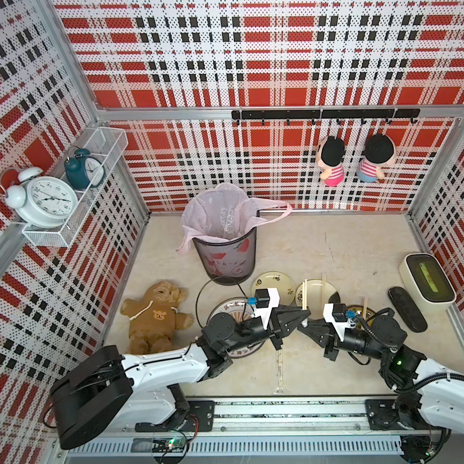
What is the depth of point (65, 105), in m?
0.801
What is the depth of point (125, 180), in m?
1.086
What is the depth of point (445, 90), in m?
0.883
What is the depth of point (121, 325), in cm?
91.4
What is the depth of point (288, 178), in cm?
116.8
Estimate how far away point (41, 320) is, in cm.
70.6
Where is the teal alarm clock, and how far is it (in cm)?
(83, 171), 72.4 cm
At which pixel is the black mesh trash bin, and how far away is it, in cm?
(232, 261), 89.6 cm
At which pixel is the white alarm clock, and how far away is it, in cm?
(39, 201), 62.3 cm
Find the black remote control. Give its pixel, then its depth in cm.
(409, 311), 91.5 cm
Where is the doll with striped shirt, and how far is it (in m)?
(379, 150), 0.933 m
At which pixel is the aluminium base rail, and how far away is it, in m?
(246, 430), 0.742 m
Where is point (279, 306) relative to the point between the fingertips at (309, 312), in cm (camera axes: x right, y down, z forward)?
-6.9, -1.3, -0.4
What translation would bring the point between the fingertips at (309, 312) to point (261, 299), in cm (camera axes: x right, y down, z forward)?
-10.8, -4.7, -8.2
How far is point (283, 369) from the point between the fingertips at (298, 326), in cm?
20.8
